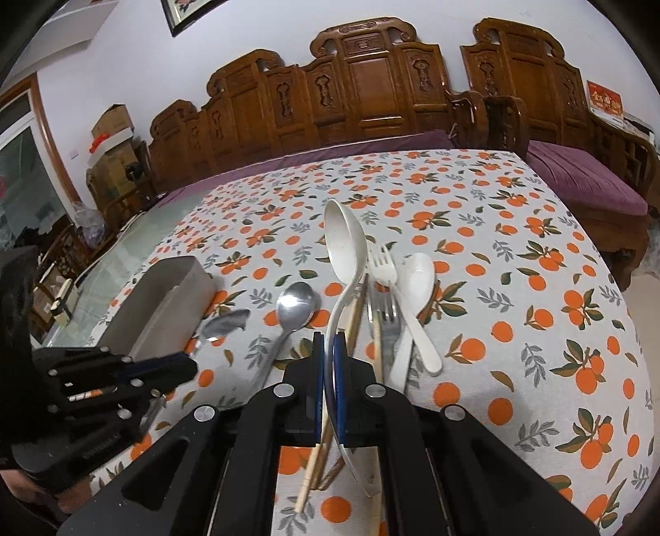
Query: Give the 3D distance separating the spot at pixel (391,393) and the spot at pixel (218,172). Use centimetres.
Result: roughly 167.1 cm
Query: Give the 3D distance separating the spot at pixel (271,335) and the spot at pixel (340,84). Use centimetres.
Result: roughly 121.7 cm
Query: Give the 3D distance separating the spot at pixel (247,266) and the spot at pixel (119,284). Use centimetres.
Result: roughly 41.6 cm
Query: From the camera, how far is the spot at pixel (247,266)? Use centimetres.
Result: roughly 33.5 cm
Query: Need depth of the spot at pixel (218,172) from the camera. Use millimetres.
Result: roughly 1410 mm
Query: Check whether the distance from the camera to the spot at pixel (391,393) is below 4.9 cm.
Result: no
